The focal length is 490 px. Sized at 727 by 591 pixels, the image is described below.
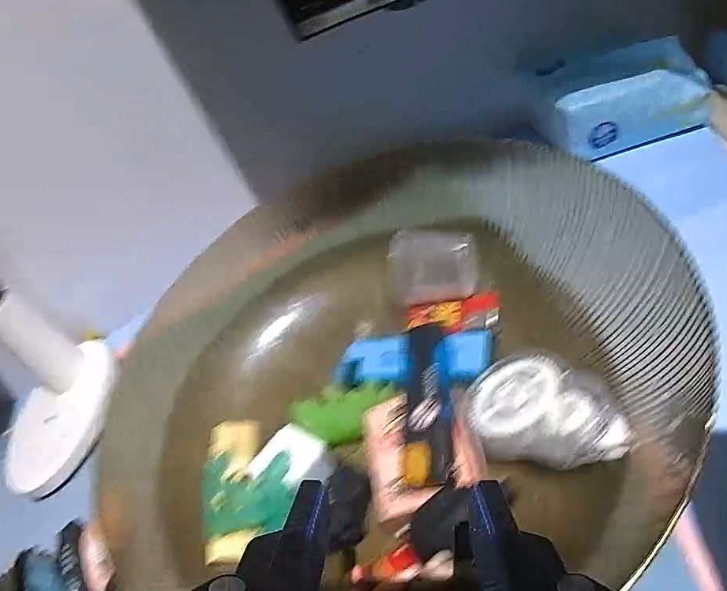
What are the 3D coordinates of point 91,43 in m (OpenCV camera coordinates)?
(-0.200, -0.193, 0.285)

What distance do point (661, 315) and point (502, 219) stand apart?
0.373ft

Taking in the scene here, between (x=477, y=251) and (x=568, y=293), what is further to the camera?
(x=477, y=251)

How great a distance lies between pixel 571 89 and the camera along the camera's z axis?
0.318 m

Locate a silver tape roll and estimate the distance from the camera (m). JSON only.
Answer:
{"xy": [524, 412], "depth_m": 0.186}

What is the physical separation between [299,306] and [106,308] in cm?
24.8

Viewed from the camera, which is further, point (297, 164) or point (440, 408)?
point (297, 164)

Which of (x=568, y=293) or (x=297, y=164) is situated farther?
(x=297, y=164)

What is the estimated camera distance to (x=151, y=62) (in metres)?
0.309

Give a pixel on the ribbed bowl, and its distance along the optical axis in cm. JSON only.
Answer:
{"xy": [627, 254], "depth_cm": 18.6}

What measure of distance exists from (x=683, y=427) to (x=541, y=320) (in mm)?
108

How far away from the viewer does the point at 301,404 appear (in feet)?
0.800

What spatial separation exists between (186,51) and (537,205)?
10.52 inches

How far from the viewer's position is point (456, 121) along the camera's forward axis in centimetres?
39.2

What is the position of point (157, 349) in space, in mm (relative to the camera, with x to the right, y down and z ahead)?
(-117, 28, 259)

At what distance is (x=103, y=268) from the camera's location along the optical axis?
0.404 m

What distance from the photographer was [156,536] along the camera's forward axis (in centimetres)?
18.5

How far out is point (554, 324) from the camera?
226 mm

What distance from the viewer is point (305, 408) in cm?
24.1

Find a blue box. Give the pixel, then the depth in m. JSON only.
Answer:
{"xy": [374, 360], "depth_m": 0.249}

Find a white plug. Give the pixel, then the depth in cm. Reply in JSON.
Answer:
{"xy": [295, 451], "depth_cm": 21.2}

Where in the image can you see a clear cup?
(433, 265)

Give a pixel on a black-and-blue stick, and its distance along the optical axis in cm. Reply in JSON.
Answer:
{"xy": [429, 400], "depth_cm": 21.2}
